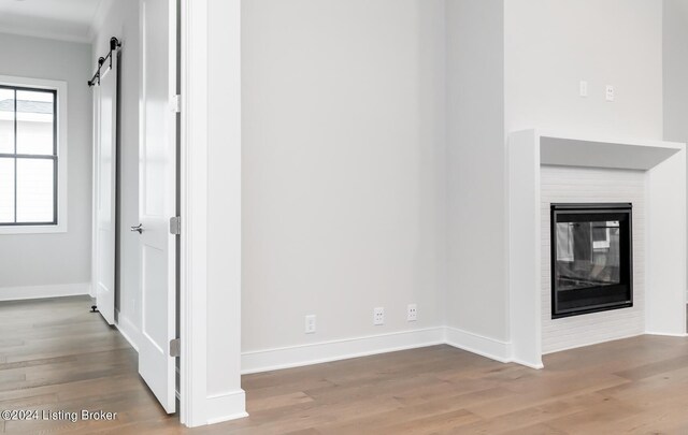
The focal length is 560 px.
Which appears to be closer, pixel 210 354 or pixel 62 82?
pixel 210 354

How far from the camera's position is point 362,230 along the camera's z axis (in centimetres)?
373

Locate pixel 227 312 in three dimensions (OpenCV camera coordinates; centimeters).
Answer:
(-55, 44, 260)

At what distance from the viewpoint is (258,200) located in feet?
11.0

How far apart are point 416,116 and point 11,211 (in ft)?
15.2

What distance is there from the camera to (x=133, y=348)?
3904mm

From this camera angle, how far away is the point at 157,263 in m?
2.80

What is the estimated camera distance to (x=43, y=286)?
6.12 metres

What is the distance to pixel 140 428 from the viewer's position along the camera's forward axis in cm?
245

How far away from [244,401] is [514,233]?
1.95 metres

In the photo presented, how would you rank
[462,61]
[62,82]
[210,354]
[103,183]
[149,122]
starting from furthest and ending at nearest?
[62,82] > [103,183] > [462,61] > [149,122] > [210,354]

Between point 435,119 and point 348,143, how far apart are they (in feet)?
2.47

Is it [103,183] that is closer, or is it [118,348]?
[118,348]

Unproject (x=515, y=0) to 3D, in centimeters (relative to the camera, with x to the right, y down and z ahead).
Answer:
(111, -140, 359)

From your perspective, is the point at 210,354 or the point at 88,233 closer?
the point at 210,354

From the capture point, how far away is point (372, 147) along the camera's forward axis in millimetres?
3775

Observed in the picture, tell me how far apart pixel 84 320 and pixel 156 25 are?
3116 mm

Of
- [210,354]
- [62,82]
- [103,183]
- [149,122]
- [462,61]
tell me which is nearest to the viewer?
[210,354]

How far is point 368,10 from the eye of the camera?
12.3 ft

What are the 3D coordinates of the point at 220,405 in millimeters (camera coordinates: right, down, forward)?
(-569, 870, 2568)

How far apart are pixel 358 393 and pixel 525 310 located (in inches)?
47.6

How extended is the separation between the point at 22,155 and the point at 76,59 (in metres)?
1.23

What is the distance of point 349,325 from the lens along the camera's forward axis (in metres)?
3.67
